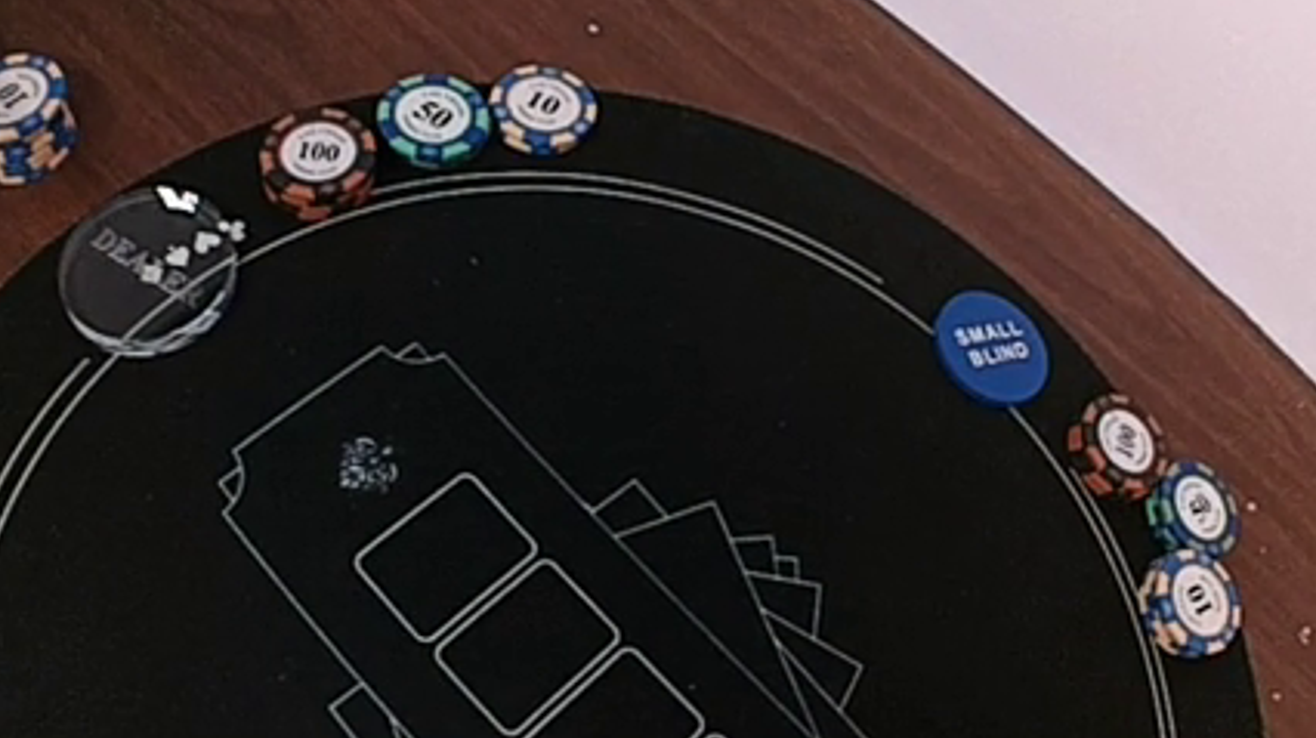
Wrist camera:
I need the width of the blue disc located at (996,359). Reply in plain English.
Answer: The estimated width of the blue disc located at (996,359) is 4.8 cm.
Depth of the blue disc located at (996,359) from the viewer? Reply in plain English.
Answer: From where the picture was taken, the blue disc located at (996,359) is about 38.7 cm away.
